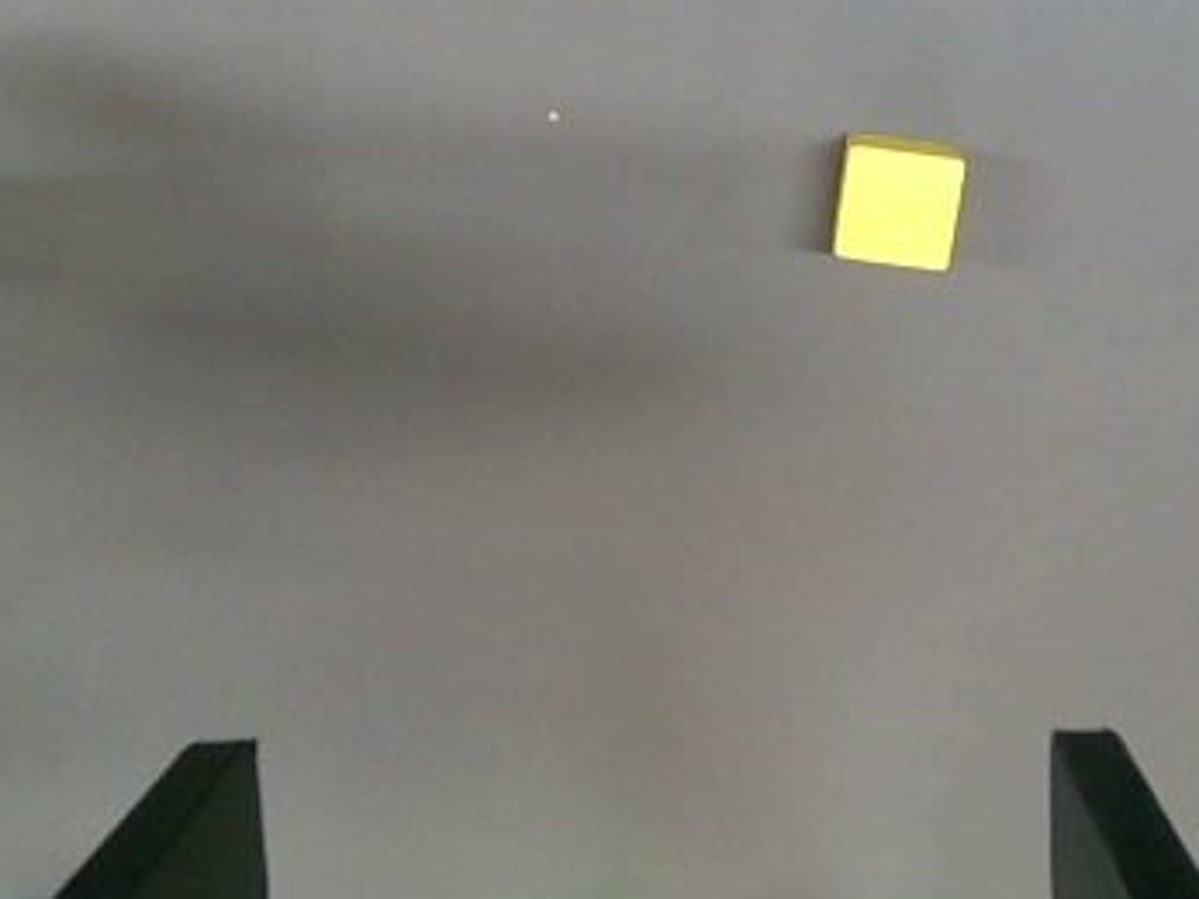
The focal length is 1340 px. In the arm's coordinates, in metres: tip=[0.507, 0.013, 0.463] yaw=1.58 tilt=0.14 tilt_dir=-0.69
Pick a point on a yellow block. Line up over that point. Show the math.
Yellow block: at (903, 181)
Going straight down, the gripper lands at: (802, 181)
Gap right in the image ≈ 0.045 m
Gap up in the image ≈ 0.007 m
Image right, in the arm's axes = (cos(yaw), sin(yaw)) = (cos(1.58), sin(1.58)) = (-0.009, 1.000)
Image up, in the arm's axes = (-sin(yaw), cos(yaw)) = (-1.000, -0.009)
Move = gap right × image right + gap up × image up = 0.045 × (-0.009, 1.000) + 0.007 × (-1.000, -0.009) = (-0.007, 0.045) m
Goal = tip + move = (0.507, 0.013) + (-0.007, 0.045) = (0.500, 0.058) m
Length of the move = √((-0.007)² + 0.045²) = 0.046 m
Lined up before moving (within 0.02 m)? 0.046 ≥ 0.02, so no
